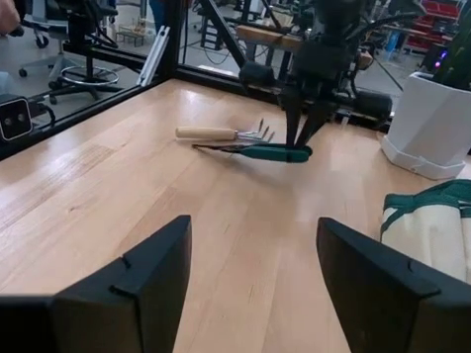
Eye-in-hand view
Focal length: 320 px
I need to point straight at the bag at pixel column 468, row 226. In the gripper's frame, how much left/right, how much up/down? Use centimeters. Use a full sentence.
To center the bag at pixel column 468, row 226 on the tool axis, the gripper moves 16.0 centimetres to the right and 5.7 centimetres down.
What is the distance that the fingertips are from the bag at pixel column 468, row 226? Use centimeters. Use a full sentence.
The separation between the fingertips and the bag at pixel column 468, row 226 measures 19.8 centimetres.
